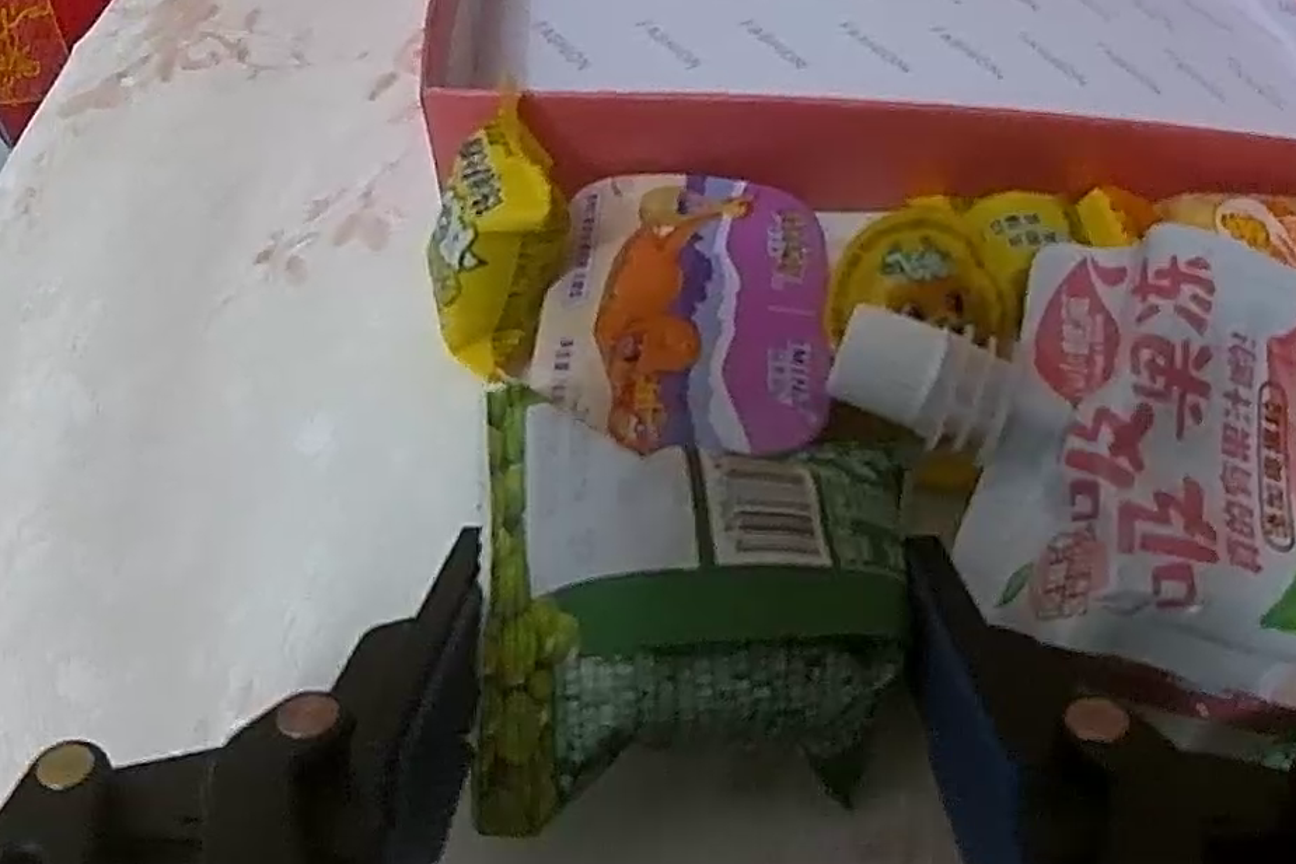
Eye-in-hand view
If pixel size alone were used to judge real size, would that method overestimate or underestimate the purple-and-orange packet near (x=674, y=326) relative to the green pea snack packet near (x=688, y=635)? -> underestimate
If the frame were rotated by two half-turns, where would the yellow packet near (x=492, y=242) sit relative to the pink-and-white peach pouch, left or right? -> left
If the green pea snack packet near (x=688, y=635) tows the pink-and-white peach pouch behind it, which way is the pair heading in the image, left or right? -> left
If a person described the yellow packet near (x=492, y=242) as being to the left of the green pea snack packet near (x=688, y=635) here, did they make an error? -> no
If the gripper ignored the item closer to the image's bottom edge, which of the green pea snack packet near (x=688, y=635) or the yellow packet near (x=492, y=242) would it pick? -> the yellow packet
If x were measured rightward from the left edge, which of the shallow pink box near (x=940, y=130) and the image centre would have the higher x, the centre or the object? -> the object
